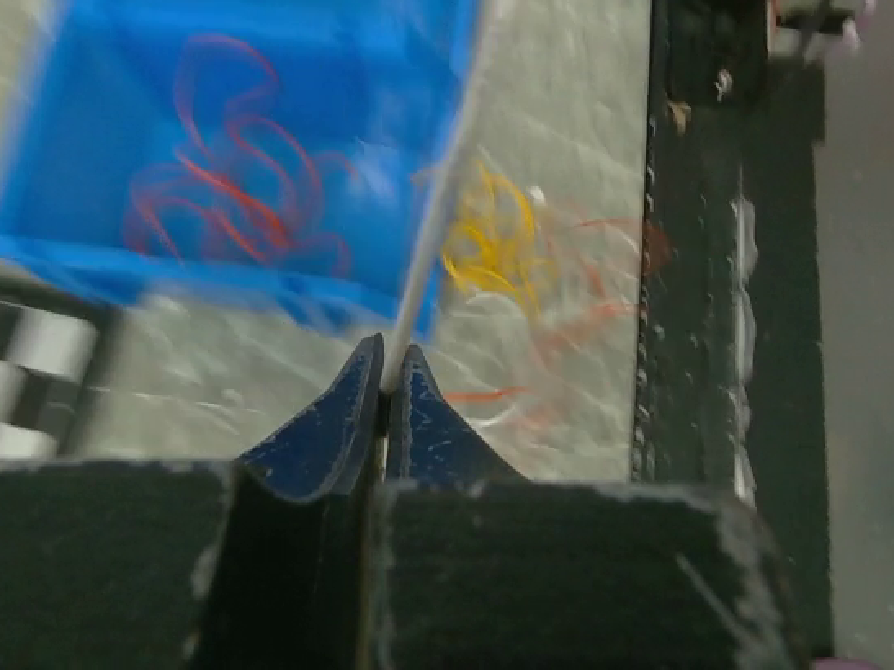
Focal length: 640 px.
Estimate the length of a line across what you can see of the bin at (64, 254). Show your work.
Actual span ~ 24.0 cm
Edge pixels: (38, 55), (457, 117)
Apparent span = sqrt((457 - 38)**2 + (117 - 55)**2) = 424 px
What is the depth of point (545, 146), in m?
0.46
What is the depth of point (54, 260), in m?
0.32
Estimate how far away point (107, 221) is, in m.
0.41
